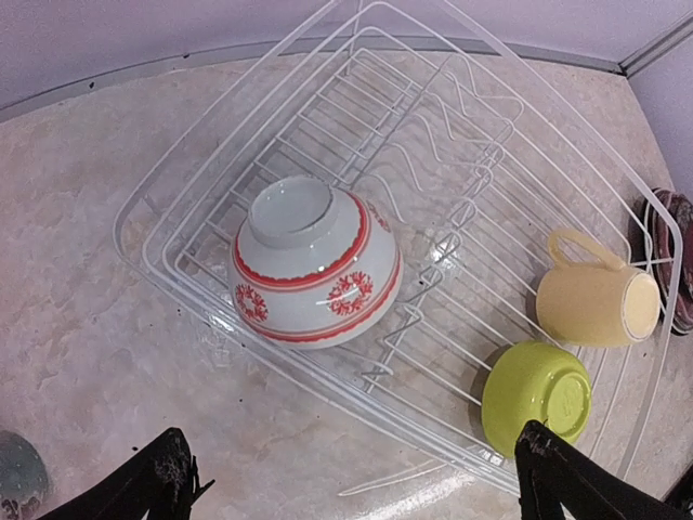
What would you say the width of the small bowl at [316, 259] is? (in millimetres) Maybe 96 mm.
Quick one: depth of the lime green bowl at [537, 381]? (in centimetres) About 26.4 cm.
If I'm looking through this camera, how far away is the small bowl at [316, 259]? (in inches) Roughly 7.6 in.
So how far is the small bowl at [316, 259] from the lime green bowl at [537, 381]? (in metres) Just about 0.203 m.
